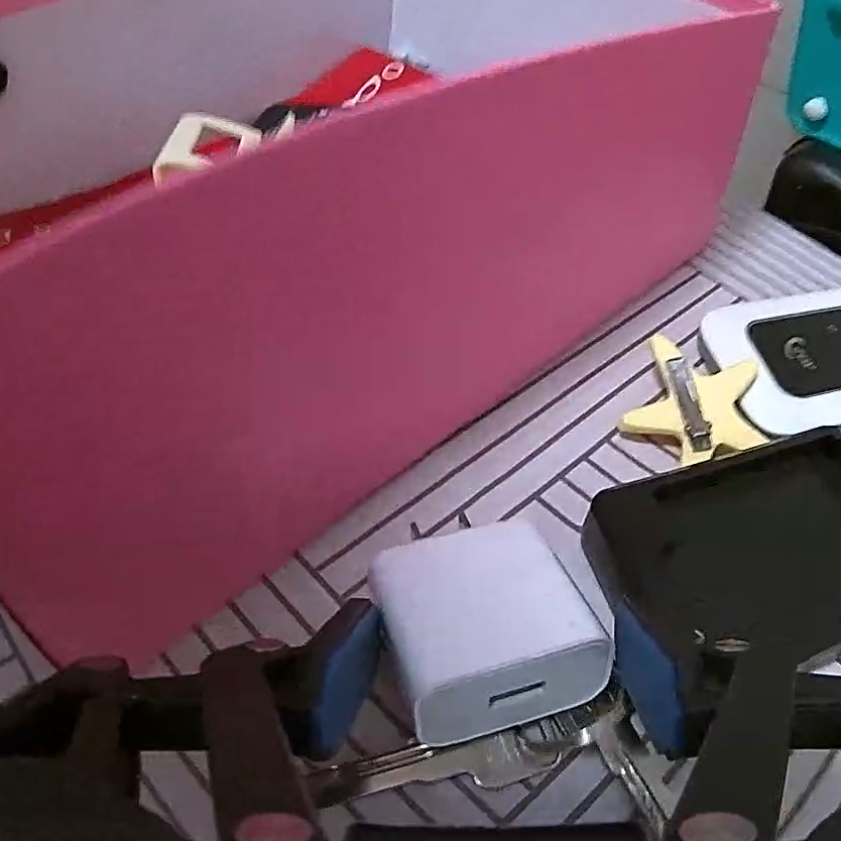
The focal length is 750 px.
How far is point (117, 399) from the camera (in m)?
0.113
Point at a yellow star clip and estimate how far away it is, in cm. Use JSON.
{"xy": [696, 404], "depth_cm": 22.0}
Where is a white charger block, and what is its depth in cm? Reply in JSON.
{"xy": [489, 624], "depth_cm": 12.9}
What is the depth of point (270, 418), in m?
0.149
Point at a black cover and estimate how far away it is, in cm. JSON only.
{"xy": [763, 553], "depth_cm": 18.7}
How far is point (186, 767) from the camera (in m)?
0.138
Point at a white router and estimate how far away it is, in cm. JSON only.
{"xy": [835, 359], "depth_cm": 24.0}
